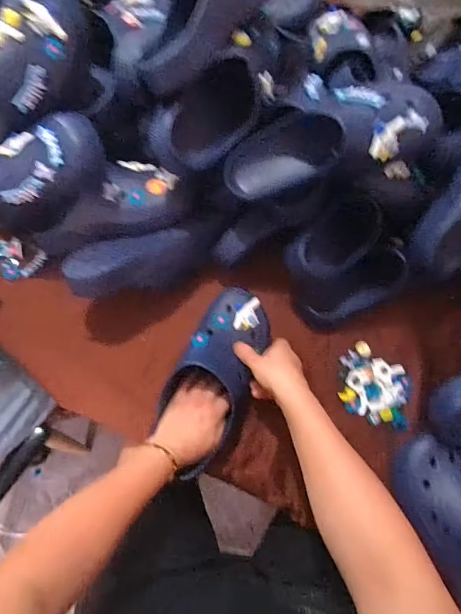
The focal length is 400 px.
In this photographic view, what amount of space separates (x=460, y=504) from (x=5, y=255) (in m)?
0.78

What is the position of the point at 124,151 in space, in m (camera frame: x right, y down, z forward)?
(-0.172, -0.253, 0.649)

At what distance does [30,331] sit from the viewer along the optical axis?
663mm

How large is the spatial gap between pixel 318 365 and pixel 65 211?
1.571ft

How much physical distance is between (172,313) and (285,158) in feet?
1.00

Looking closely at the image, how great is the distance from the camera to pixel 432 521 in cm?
52.4

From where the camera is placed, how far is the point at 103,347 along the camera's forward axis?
663 mm

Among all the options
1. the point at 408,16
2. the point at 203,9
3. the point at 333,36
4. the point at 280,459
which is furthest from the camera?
the point at 408,16

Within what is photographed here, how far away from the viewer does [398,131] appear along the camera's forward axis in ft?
1.70

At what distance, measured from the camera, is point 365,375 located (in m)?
0.63

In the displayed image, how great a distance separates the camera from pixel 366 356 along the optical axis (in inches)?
25.62

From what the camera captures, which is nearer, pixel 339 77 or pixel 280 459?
pixel 280 459

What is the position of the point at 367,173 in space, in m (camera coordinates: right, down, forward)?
(0.201, -0.195, 0.585)

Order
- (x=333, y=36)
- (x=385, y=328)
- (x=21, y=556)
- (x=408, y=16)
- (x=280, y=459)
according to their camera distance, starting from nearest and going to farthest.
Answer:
(x=21, y=556)
(x=280, y=459)
(x=385, y=328)
(x=333, y=36)
(x=408, y=16)

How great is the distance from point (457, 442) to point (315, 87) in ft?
1.91

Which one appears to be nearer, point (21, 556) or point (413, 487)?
point (21, 556)

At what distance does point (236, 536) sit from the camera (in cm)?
62.3

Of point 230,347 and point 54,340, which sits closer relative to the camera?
point 230,347

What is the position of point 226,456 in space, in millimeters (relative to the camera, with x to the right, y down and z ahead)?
(-6, 219, 584)

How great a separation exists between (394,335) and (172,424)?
1.245 feet

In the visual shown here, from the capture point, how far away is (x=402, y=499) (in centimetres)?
55.6

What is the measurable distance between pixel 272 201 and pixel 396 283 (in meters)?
0.23

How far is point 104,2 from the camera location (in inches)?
26.20
